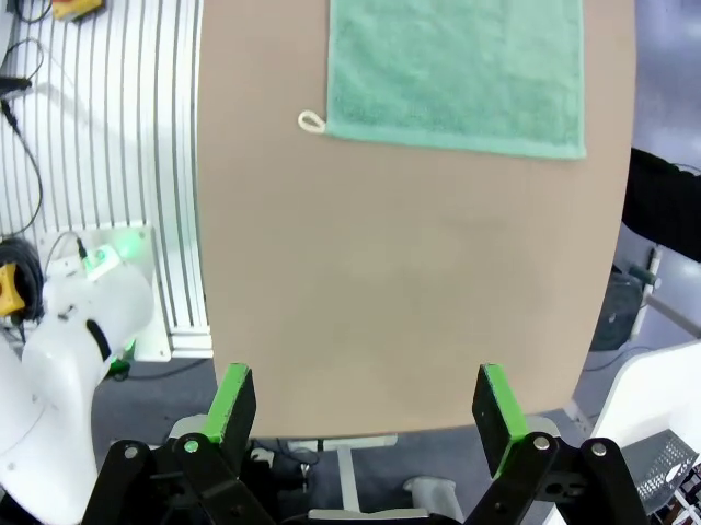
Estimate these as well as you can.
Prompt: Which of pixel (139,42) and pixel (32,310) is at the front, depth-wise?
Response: pixel (139,42)

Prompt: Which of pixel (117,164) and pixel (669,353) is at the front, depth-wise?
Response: pixel (117,164)

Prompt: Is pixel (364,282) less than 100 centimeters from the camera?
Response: yes

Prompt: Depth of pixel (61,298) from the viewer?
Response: 47.4 centimeters

